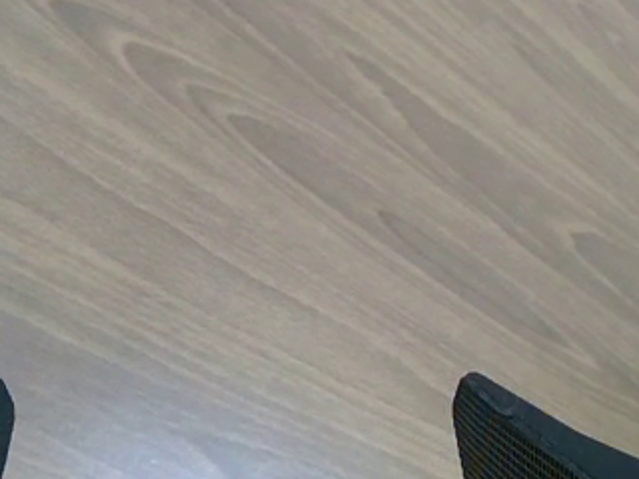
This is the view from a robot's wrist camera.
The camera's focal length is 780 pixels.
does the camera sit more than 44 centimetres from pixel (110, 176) no
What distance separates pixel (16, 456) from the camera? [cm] 27.8 centimetres
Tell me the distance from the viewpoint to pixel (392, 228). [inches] 16.4 inches
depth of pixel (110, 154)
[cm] 33.1 centimetres
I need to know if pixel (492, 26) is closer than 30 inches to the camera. yes
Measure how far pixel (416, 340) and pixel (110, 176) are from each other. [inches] 7.0 inches
